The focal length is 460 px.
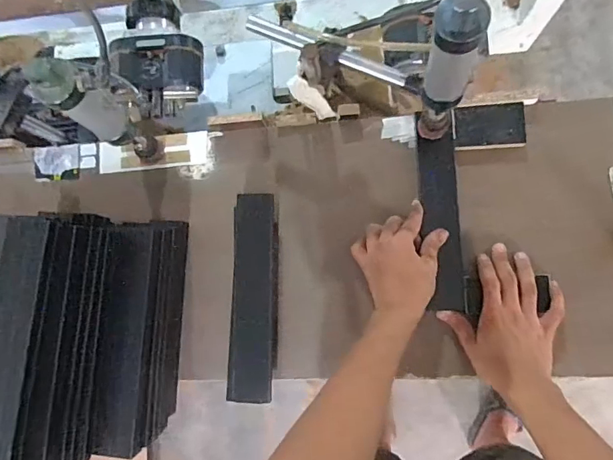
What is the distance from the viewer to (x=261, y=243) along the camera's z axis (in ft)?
2.106

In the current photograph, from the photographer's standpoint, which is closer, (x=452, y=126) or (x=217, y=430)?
(x=452, y=126)

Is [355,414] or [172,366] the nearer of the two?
[355,414]

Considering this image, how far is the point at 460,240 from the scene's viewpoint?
65.2 cm

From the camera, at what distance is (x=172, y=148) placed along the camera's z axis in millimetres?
715

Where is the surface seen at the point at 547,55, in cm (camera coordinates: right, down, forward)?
(79.0, -57.3, 151.9)

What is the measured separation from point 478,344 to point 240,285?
13.02 inches

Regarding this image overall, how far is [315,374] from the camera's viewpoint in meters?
0.666

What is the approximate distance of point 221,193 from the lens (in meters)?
0.705

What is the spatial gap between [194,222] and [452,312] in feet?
1.321

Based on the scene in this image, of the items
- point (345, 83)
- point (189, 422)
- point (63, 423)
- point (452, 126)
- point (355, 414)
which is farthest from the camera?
point (189, 422)

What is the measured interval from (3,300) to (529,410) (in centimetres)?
60.2

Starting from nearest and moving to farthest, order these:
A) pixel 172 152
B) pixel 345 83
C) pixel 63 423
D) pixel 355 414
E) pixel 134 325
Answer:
pixel 355 414 → pixel 63 423 → pixel 134 325 → pixel 172 152 → pixel 345 83

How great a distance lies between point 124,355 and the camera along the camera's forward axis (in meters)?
0.568

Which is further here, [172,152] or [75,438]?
[172,152]

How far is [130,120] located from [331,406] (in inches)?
16.85

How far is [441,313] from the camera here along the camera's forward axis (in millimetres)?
645

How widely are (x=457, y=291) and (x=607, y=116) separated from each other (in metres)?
0.317

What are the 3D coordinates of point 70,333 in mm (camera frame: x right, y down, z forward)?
(-271, 119, 514)

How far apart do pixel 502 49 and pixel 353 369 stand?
34.22 inches

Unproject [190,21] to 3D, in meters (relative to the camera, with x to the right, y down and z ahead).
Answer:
(-0.276, -0.496, 1.073)

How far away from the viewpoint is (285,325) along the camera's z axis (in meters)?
0.674

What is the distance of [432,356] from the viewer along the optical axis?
2.128 feet
